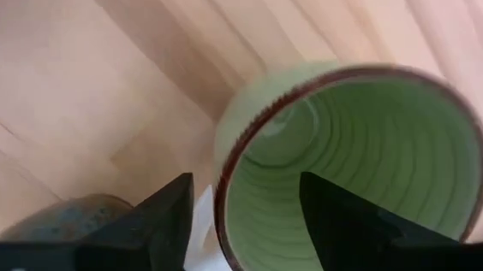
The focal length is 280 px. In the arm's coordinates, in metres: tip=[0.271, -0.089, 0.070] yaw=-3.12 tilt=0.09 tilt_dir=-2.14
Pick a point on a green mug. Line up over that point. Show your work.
Green mug: at (354, 160)
Spot straight below the gripper: (234, 130)
Error right in the image ≈ 0.050 m
Error up in the image ≈ 0.002 m
Image right, in the arm's axes = (cos(yaw), sin(yaw)) = (cos(-3.12), sin(-3.12)) = (-1.000, -0.022)
Image up, in the arm's axes = (-sin(yaw), cos(yaw)) = (0.022, -1.000)
Move = error right × image right + error up × image up = 0.050 × (-1.000, -0.022) + 0.002 × (0.022, -1.000) = (-0.050, -0.003) m
Goal = tip + move = (0.271, -0.089) + (-0.050, -0.003) = (0.221, -0.092) m
Length of the move = √((-0.050)² + (-0.003)²) = 0.050 m
Lined up already (within 0.02 m)? 0.050 ≥ 0.02, so no
